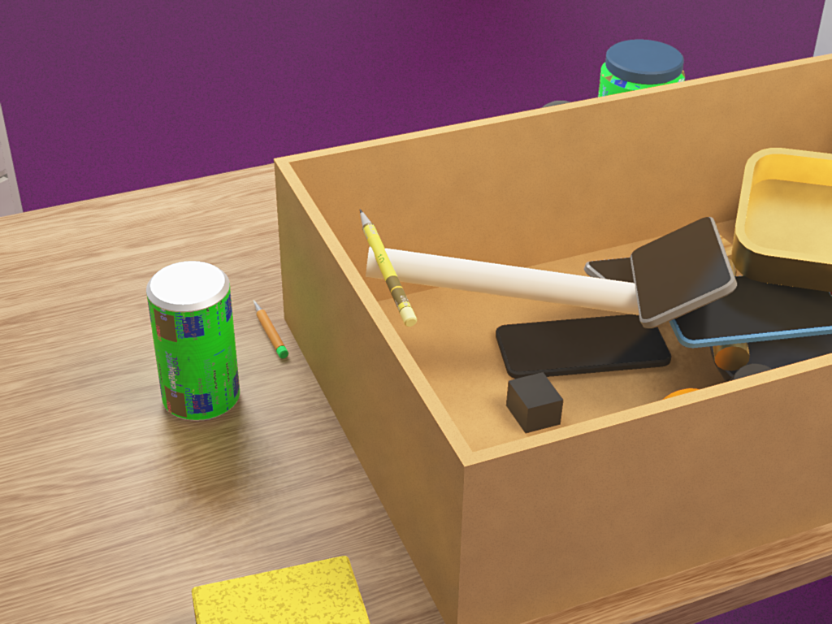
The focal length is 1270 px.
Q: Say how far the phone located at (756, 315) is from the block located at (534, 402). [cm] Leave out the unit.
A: 19.0
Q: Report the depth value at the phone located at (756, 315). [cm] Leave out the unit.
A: 100.8
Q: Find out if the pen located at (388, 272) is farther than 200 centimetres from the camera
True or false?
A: false
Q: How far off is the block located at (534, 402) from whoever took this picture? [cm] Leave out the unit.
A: 104.2
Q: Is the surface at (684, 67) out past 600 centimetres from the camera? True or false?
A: false
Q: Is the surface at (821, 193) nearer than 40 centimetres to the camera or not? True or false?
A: false
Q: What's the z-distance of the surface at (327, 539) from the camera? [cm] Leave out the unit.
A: 96.1
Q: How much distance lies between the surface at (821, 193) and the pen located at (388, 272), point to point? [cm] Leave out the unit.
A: 38.1
